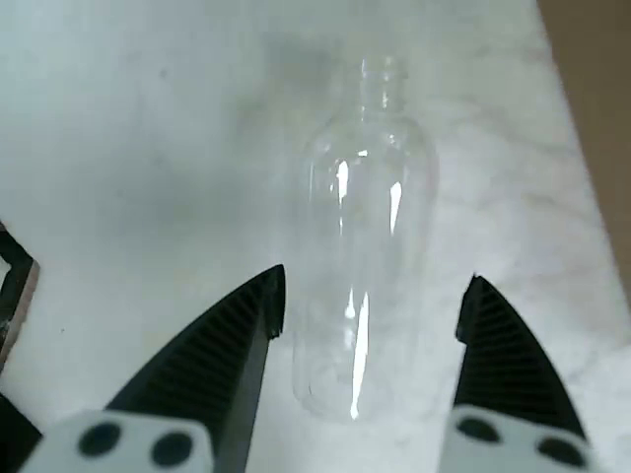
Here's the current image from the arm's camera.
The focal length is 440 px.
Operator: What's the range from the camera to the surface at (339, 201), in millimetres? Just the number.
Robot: 162
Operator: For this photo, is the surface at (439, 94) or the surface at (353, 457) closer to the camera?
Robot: surface at (439, 94)
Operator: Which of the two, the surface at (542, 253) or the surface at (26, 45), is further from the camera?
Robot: surface at (542, 253)
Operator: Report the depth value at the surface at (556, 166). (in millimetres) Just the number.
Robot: 165
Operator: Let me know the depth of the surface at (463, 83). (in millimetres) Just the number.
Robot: 158
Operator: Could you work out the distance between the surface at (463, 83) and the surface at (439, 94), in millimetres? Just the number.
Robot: 9
